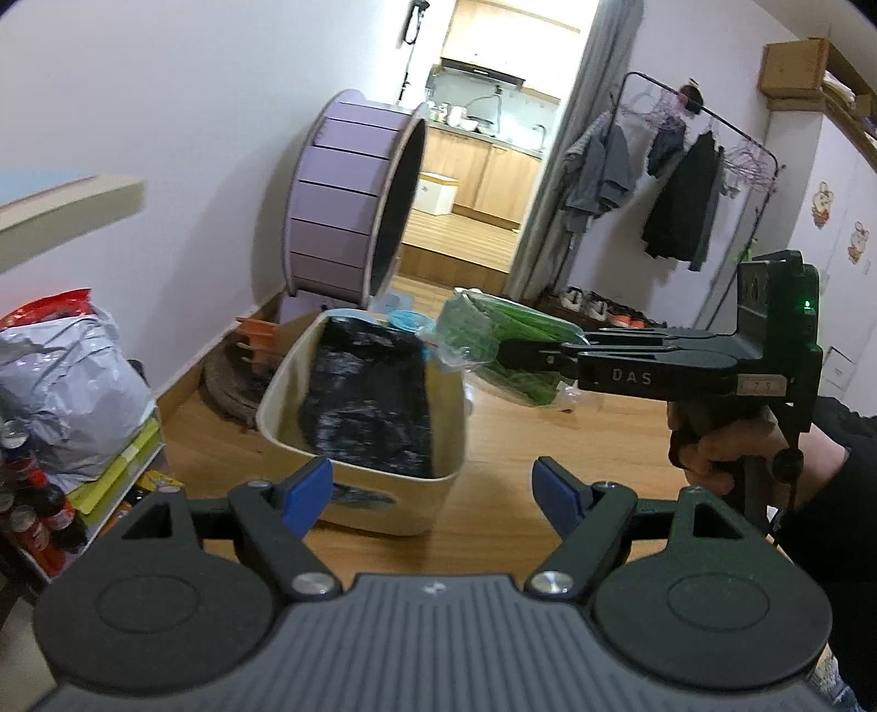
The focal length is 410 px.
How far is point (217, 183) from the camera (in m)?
0.854
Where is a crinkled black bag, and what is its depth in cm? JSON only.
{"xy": [363, 414], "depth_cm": 27.9}
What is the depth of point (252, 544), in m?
0.075
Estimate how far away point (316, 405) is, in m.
0.281
